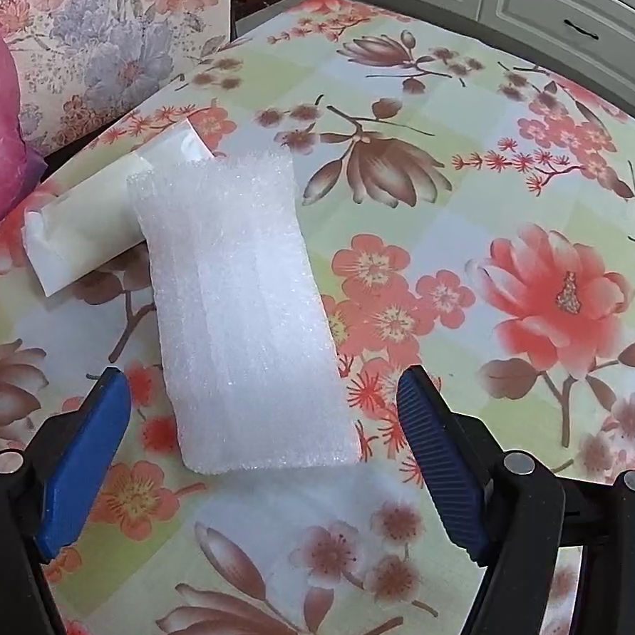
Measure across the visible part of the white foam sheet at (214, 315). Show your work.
Actual span ≈ 5.0 cm
Edge pixels: (158, 328), (318, 293)
Apparent span = √((318 − 158)² + (328 − 293)²) = 164 px
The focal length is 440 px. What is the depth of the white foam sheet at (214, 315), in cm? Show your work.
Depth = focal length × actual span / apparent span = 440 × 5.0 / 164 = 13.4 cm
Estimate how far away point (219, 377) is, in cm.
12.2
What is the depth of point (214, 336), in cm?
12.6
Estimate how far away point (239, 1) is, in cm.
159.7
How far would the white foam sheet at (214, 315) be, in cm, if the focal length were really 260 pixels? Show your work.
Depth = focal length × actual span / apparent span = 260 × 5.0 / 164 = 7.9 cm
